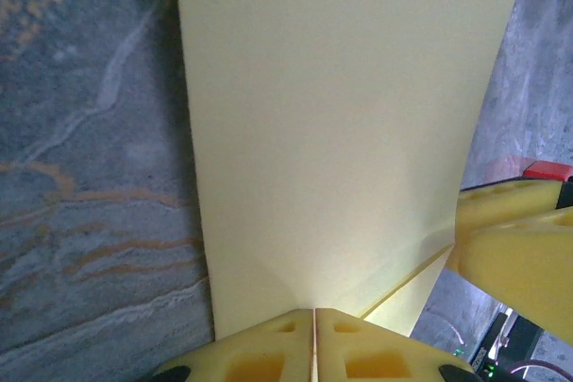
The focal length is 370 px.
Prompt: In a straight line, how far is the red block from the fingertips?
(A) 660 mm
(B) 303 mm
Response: B

